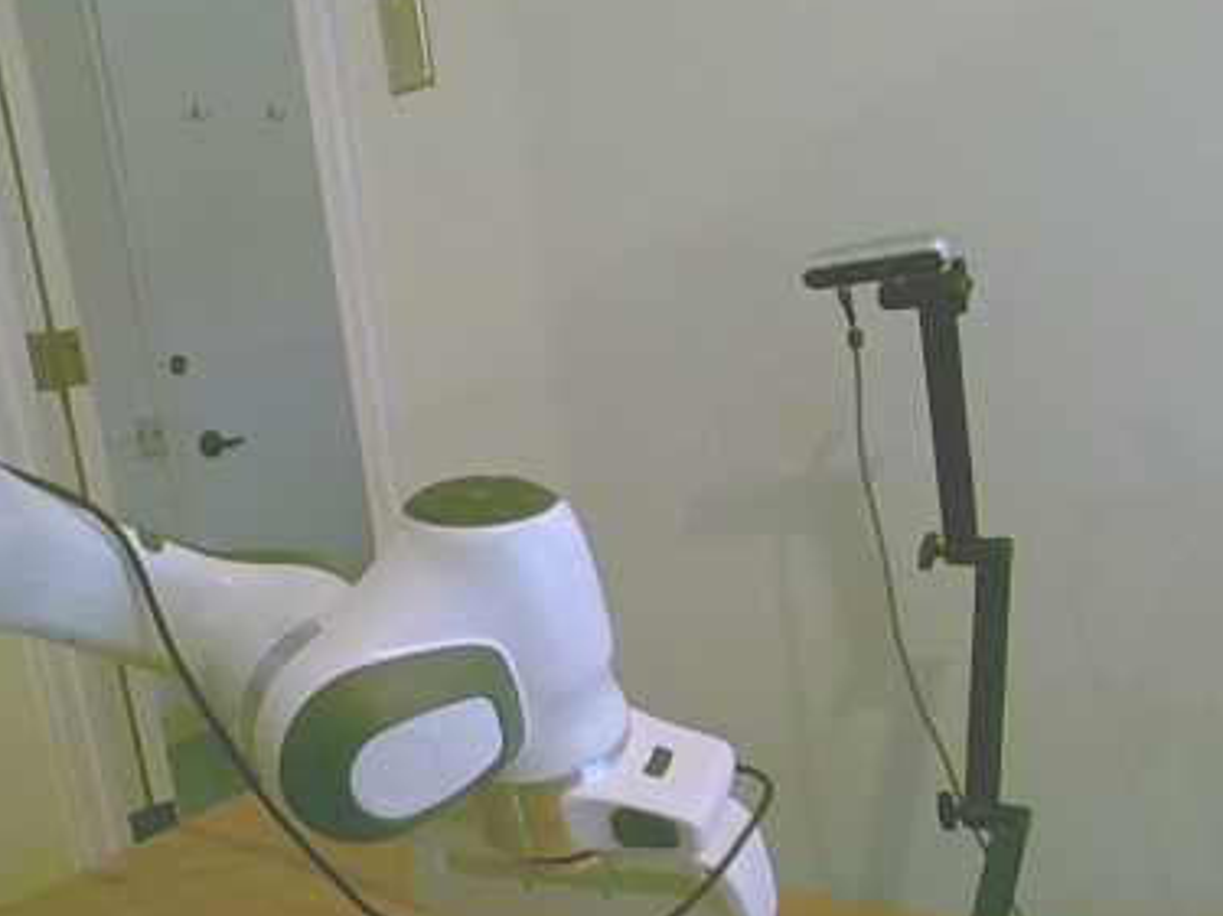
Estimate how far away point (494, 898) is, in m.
0.694
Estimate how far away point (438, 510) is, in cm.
55.9
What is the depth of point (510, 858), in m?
0.676
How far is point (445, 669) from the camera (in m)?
0.541
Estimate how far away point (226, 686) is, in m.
0.597
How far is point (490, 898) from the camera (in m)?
0.695
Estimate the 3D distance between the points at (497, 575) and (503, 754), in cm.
7.8
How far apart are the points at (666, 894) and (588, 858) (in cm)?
4.3
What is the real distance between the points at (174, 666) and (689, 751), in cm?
25.1
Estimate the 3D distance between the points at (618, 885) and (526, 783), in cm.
8.8
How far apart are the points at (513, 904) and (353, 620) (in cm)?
21.6
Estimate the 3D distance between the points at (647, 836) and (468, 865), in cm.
12.4
